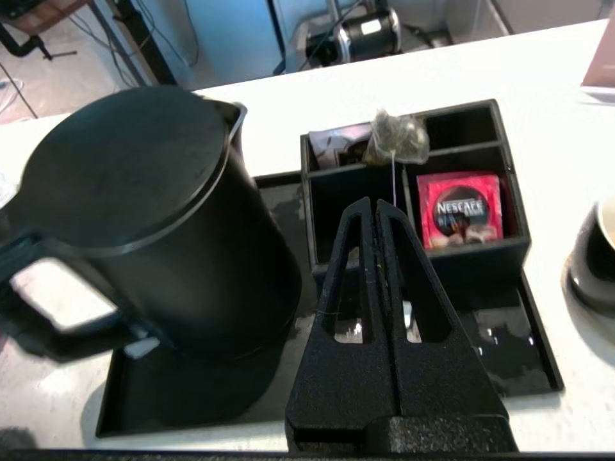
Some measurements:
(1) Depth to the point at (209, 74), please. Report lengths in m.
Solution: 1.795m.
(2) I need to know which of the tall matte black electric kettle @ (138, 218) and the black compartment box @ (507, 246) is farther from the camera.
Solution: The black compartment box.
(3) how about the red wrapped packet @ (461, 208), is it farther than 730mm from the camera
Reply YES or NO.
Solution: NO.
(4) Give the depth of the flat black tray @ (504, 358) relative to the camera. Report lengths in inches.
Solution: 12.5in.
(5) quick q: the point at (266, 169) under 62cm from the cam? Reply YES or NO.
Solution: YES.
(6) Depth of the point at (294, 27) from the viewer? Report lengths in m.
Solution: 1.670m.
